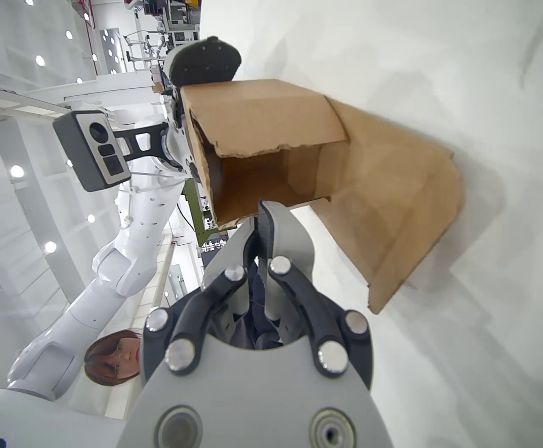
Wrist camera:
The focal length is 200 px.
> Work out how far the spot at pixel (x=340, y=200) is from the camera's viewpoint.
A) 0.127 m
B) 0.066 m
A)
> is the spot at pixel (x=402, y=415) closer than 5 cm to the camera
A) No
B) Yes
A)
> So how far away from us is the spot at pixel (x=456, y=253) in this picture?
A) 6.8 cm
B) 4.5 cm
A)
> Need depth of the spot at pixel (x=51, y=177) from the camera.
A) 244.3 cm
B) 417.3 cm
B)
